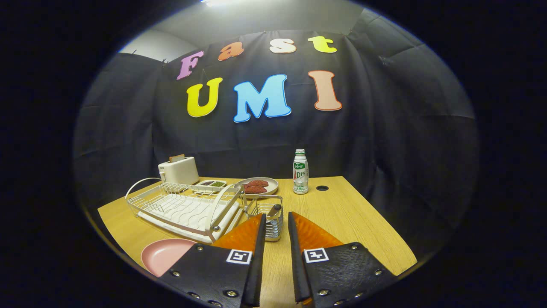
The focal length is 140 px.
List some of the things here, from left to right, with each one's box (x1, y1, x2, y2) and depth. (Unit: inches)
- white dish rack: [126, 178, 248, 243], 14.6 in
- white toaster: [158, 157, 199, 185], 23.8 in
- colorful letter cutout: [187, 77, 223, 117], 30.1 in
- colorful letter cutout: [234, 74, 291, 123], 27.0 in
- white bowl: [236, 177, 279, 199], 24.9 in
- white green bottle: [293, 149, 309, 194], 20.3 in
- colorful letter cutout: [308, 71, 342, 111], 25.8 in

